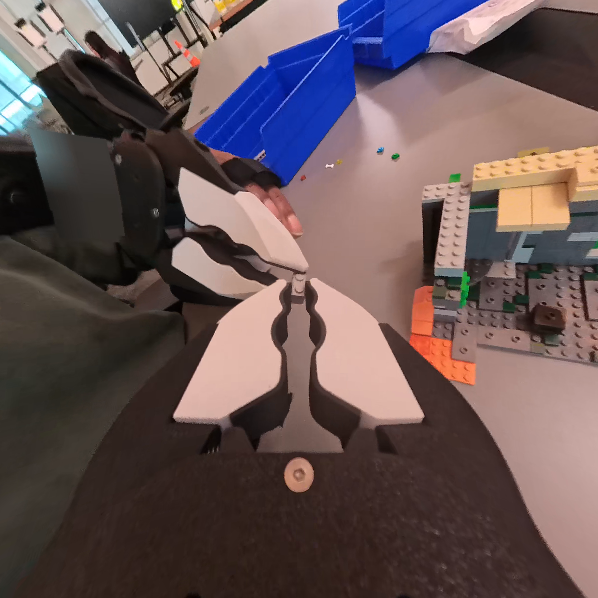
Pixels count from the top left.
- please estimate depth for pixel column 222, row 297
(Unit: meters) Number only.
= 0.34
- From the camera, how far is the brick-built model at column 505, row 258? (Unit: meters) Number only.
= 0.22
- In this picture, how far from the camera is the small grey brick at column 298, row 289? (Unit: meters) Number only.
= 0.14
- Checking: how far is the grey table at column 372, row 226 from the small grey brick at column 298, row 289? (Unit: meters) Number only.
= 0.22
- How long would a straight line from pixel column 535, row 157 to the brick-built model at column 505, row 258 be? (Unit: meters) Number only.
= 0.09
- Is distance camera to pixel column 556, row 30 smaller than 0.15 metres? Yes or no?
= No
